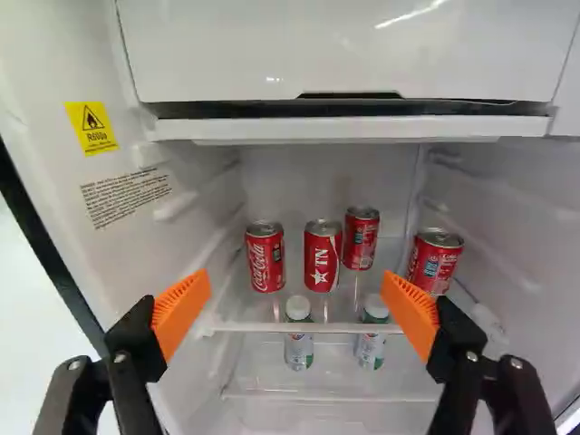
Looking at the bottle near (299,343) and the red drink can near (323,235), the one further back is the bottle.
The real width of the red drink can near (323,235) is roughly 2.1 inches.
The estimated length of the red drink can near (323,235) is 4.4 inches.
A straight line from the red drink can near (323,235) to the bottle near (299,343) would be 8.1 inches long.
